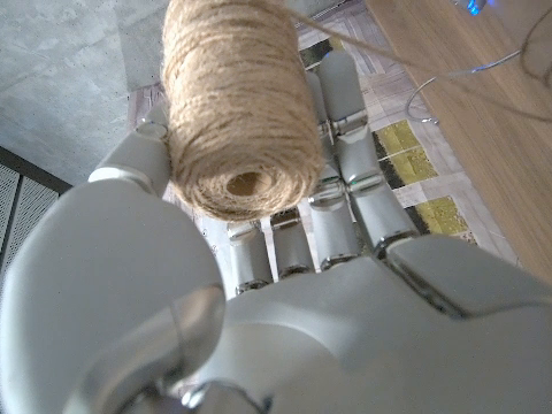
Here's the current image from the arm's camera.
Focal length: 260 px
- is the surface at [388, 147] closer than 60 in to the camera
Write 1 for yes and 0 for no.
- 1
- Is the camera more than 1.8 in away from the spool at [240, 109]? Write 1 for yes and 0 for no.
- 1
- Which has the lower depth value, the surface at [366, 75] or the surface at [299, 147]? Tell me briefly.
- The surface at [299, 147], I think.
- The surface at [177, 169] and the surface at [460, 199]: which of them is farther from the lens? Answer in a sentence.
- The surface at [460, 199] lies farther out.
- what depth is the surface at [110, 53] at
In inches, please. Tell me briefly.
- About 32.8 in from the camera.
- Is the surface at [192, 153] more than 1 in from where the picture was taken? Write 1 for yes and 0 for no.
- 1
